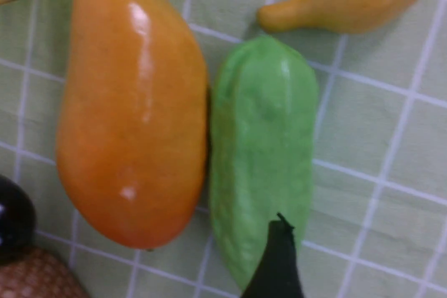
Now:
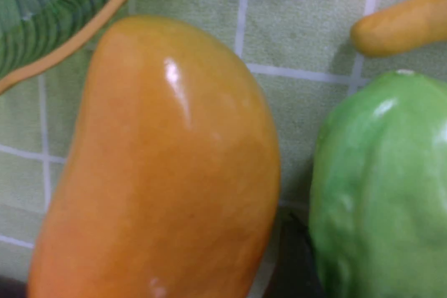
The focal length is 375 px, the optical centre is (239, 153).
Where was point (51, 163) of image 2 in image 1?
[30, 74]
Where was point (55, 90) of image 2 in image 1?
[45, 18]
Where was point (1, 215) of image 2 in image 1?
out of view
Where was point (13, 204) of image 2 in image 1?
out of view
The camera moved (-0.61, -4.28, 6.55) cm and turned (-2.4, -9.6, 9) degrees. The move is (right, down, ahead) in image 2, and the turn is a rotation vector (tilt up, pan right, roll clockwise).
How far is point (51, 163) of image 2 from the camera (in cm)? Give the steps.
In image 1: (30, 74)
Lens distortion: small
Without the rotation = (30, 74) rotated by (2.4, 9.6, -9) degrees = (95, 91)
Shift in y = 91 - 163 = -72 px
Pixels from centre = 91 - 153 = -62 px
Depth = (focal length * move down - pixels from centre * move ahead) / shift = (375 * (-4.28) - (-62) * 6.55) / (-72) = (-1605 - (-406.1)) / (-72) = -1198.9 / (-72) = 16.7 cm
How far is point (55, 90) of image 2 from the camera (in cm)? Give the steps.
In image 1: (45, 18)
Lens distortion: small
Without the rotation = (45, 18) rotated by (2.4, 9.6, -9) degrees = (98, 36)
Shift in y = 36 - 90 = -54 px
Pixels from centre = 36 - 153 = -117 px
Depth = (focal length * move down - pixels from centre * move ahead) / shift = (375 * (-4.28) - (-117) * 6.55) / (-54) = (-1605 - (-766.35)) / (-54) = -838.65 / (-54) = 15.5 cm
